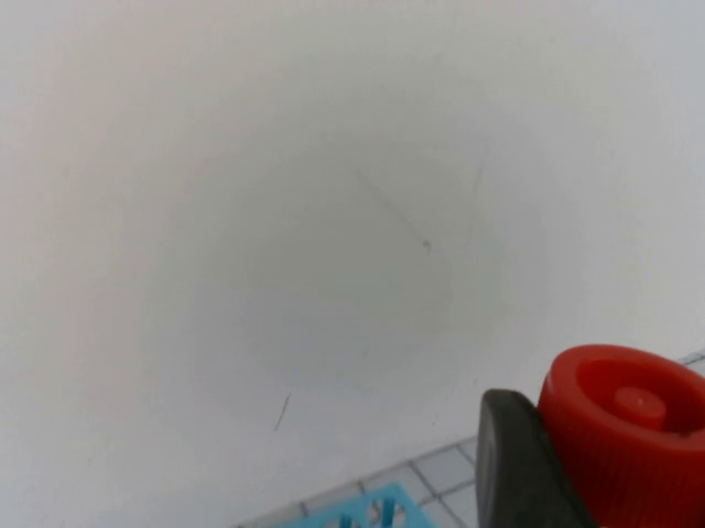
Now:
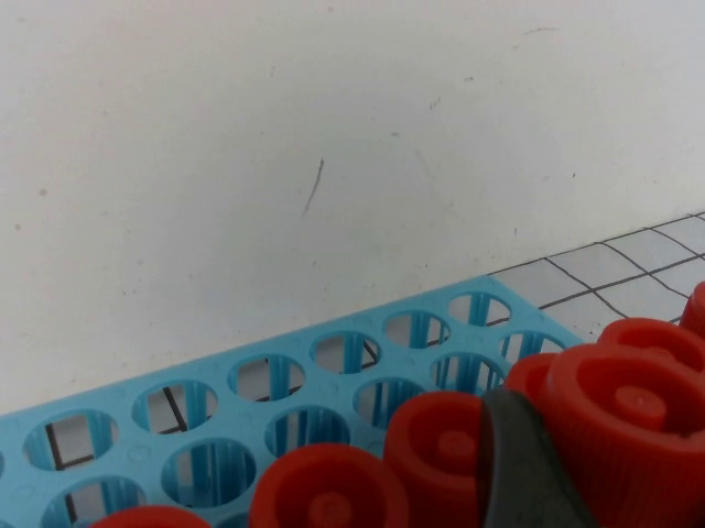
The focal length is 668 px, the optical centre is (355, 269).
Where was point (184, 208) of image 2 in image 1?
[184, 421]
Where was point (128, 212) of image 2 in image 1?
[147, 427]
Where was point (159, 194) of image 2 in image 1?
[168, 414]
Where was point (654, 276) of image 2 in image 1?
hidden
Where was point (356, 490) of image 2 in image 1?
out of view
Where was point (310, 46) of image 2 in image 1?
[269, 319]
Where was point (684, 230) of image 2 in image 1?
hidden
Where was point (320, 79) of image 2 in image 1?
[276, 335]
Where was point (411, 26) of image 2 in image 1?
[337, 299]
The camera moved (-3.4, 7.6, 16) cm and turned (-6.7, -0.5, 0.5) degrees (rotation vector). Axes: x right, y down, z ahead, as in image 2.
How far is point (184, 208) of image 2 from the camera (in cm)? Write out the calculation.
In image 1: (184, 421)
Lens distortion: small
Without the rotation = (184, 421) rotated by (6.7, 0.5, -0.5) degrees = (194, 342)
Disparity in y = 342 - 208 = 134 px
Pixels from centre = 342 - 269 = 73 px
Depth = (focal length * move down - pixels from centre * move ahead) / disparity = (668 * 7.6 - 73 * 16) / 134 = (5076.8 - 1168) / 134 = 3908.8 / 134 = 29.2 cm
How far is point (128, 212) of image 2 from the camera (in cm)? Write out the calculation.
In image 1: (147, 427)
Lens distortion: small
Without the rotation = (147, 427) rotated by (6.7, 0.5, -0.5) degrees = (159, 348)
Disparity in y = 348 - 212 = 136 px
Pixels from centre = 348 - 269 = 79 px
Depth = (focal length * move down - pixels from centre * move ahead) / disparity = (668 * 7.6 - 79 * 16) / 136 = (5076.8 - 1264) / 136 = 3812.8 / 136 = 28.0 cm
